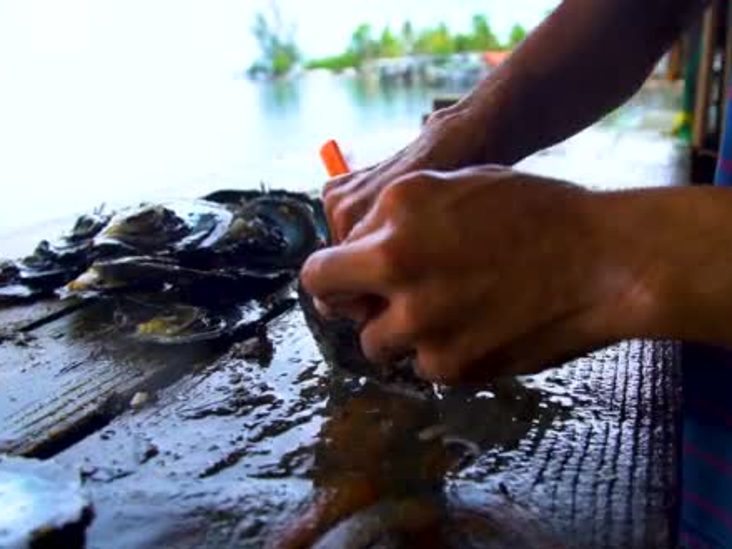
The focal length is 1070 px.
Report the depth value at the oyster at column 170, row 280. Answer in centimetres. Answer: 70.9 centimetres
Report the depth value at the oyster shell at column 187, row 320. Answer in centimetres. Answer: 66.3 centimetres
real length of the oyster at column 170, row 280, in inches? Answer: 5.5 inches
